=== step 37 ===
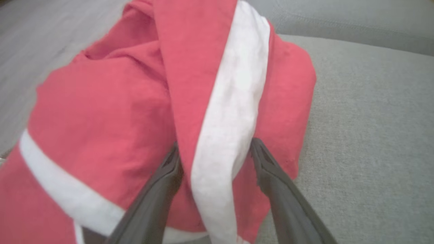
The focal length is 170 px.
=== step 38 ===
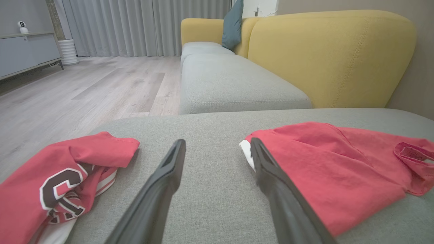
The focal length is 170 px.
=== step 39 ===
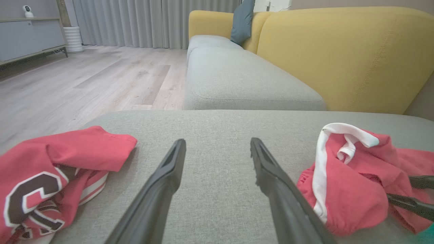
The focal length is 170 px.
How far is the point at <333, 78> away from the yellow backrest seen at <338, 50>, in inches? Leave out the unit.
4.3
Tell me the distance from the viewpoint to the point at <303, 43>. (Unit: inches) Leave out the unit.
33.8
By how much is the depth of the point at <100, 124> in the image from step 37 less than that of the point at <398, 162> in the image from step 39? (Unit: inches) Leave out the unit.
4.8
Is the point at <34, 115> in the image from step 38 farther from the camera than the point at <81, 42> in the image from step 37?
yes
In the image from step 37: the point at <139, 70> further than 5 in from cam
no
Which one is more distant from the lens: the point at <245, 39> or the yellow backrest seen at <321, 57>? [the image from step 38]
point at <245, 39>
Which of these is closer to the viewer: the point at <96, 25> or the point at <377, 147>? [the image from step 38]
point at <377, 147>
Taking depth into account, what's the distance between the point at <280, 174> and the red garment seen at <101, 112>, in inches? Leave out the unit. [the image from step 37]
3.5
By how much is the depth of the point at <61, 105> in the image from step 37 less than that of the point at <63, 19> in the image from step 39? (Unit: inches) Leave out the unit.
87.9
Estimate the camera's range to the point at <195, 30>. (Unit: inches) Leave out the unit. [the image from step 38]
99.2
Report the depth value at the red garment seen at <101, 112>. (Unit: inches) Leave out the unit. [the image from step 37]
3.1
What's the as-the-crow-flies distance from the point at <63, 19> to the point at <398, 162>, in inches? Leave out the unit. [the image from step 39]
145.5
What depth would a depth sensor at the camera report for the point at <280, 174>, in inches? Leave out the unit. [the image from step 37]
2.9
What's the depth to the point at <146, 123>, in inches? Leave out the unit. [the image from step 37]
3.3
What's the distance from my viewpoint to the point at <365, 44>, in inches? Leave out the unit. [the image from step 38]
21.8
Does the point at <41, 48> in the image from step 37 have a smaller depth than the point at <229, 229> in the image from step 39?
no
